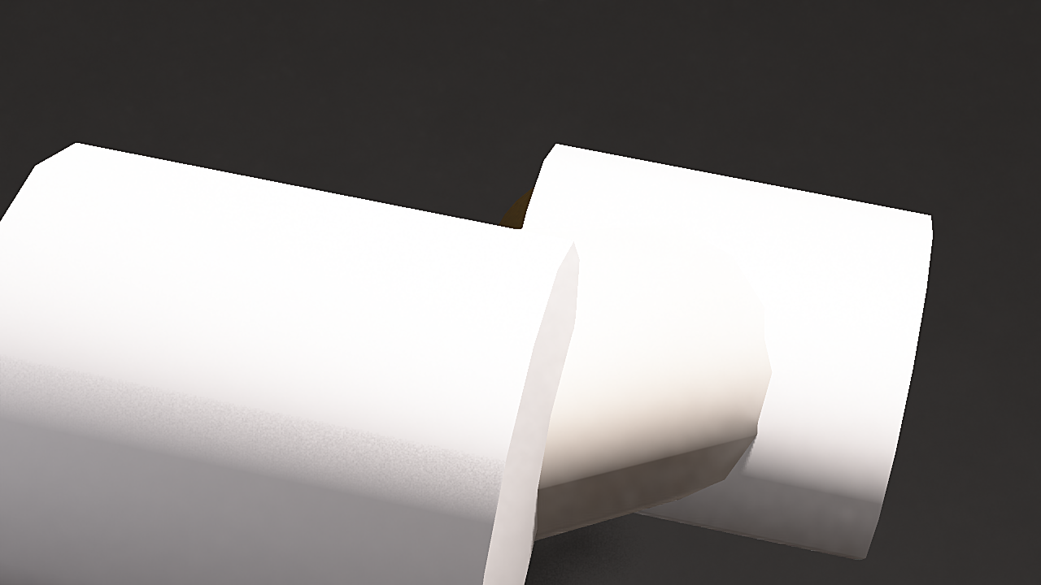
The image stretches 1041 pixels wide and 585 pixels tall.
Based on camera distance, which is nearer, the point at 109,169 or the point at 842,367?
the point at 109,169

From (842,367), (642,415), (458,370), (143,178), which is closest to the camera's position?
(458,370)

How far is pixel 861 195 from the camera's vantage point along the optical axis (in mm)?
1475

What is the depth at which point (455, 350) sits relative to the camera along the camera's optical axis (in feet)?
1.42

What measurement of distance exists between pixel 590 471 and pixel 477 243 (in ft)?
0.30

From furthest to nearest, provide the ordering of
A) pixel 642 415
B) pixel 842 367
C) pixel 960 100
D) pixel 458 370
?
pixel 960 100 > pixel 842 367 > pixel 642 415 > pixel 458 370

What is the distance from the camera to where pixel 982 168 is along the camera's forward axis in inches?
59.35

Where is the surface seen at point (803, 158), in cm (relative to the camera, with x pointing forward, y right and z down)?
(150.2, 20.4, -9.6)

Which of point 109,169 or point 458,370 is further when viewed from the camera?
point 109,169

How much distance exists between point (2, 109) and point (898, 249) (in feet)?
3.27

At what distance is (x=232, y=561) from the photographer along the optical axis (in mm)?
436

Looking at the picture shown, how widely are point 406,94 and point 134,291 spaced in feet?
3.60

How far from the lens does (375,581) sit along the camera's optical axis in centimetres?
43.2

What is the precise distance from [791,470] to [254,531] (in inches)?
8.71

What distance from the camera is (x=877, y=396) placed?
1.959ft

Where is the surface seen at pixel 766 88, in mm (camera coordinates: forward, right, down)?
(1561, 184, -153)

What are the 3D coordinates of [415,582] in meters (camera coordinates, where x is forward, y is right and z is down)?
(0.430, -0.022, 0.060)

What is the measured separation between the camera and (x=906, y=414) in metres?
1.32

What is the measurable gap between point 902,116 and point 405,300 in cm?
115.7

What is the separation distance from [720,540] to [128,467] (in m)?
0.83

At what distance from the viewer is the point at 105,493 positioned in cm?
43.4

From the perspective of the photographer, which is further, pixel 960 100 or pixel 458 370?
pixel 960 100

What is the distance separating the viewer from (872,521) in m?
0.61
